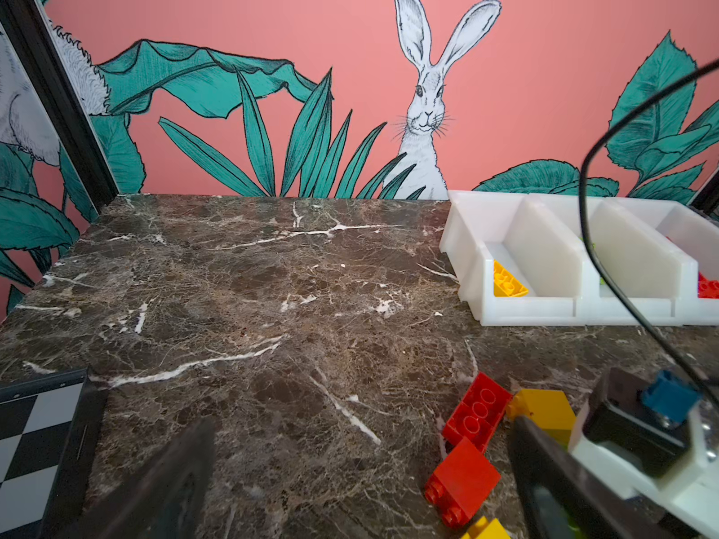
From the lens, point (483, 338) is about 0.342 m away.
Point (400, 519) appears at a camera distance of 0.219 m.
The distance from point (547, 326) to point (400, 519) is 0.262 m.
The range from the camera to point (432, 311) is 0.364 m.
